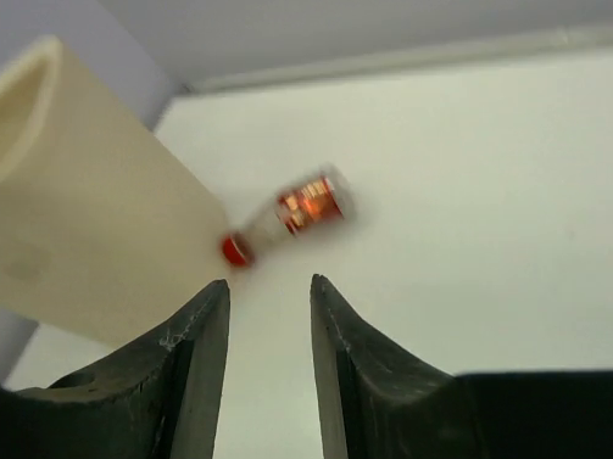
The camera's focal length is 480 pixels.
The red-labelled bottle at pixel (290, 214) is it farther from camera than the bin at pixel (51, 212)?
A: No
B: Yes
B

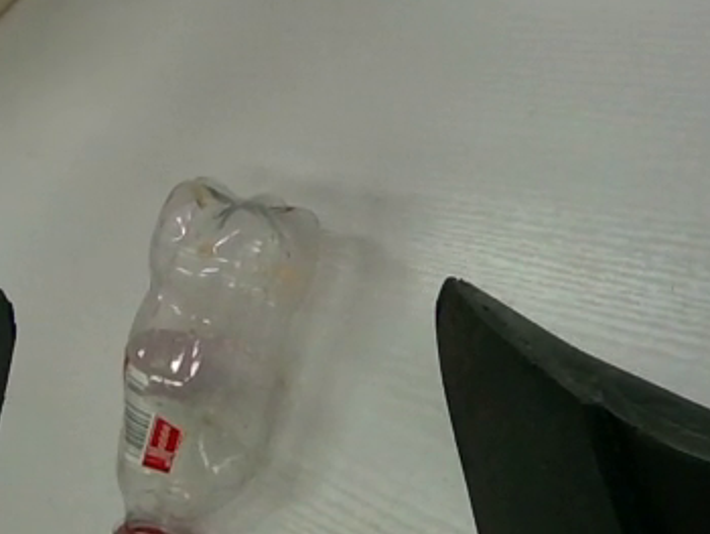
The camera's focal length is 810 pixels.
The spot at pixel (136, 72) is it farther from camera than the spot at pixel (378, 7)?
A: Yes
B: No
A

